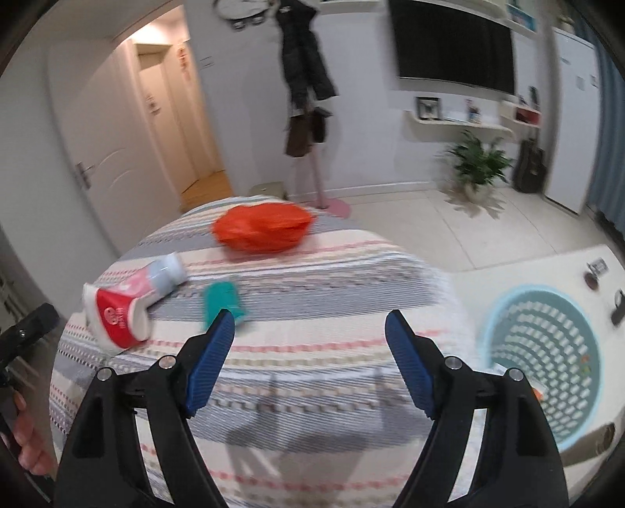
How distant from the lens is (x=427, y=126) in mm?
1434

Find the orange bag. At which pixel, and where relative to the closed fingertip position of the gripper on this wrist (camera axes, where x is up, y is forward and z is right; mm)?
[262, 227], offset (66, 135, -57)

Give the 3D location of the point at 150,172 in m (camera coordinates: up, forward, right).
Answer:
(0.747, 1.750, -1.485)

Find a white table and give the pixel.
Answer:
(527,266)

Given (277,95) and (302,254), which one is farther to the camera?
(277,95)

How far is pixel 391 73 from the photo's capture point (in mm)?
1217

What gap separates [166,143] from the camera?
2336mm

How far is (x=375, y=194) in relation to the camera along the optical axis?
71.42 inches

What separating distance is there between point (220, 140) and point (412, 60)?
4.890 ft

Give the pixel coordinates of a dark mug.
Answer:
[617, 313]

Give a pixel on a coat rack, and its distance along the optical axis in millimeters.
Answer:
(309, 98), 1049 millimeters

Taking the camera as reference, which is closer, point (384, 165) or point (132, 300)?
point (132, 300)

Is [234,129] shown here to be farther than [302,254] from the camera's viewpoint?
Yes

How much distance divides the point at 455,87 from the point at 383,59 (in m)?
0.58

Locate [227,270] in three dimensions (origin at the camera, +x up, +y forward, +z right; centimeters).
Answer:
(-2.1, 28.9, -10.6)

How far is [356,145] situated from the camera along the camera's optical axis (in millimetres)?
1585

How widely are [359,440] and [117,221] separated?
191.5 cm

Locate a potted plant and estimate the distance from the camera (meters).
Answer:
[477, 160], 1.277 meters

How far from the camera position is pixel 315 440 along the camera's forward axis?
142mm

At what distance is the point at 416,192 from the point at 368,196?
39.4 cm

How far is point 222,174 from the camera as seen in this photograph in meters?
2.94

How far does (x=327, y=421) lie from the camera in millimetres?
152

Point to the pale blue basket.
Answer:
[547,352]
